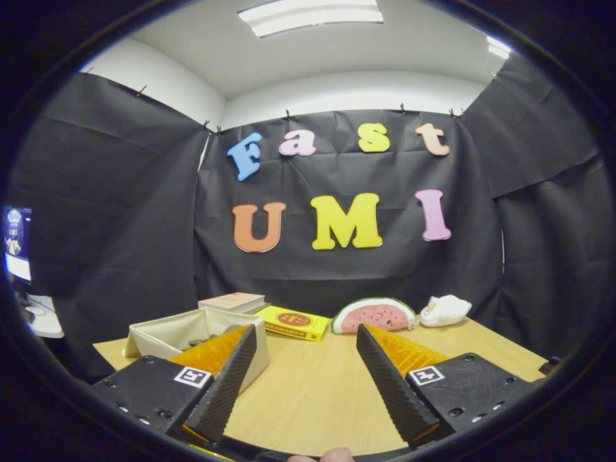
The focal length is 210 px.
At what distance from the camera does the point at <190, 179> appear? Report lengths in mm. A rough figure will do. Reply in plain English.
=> The distance from the camera to the point at <190, 179> is 1227 mm.
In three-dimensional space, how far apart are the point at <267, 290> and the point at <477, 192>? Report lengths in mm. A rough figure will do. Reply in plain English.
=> The point at <477, 192> lies at a distance from the point at <267, 290> of about 1360 mm.
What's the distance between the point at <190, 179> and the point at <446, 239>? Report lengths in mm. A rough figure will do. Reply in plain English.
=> distance from the point at <190, 179> to the point at <446, 239> is roughly 1638 mm
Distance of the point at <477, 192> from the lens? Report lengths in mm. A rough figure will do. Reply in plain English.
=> The z-distance from the camera to the point at <477, 192> is 857 mm.
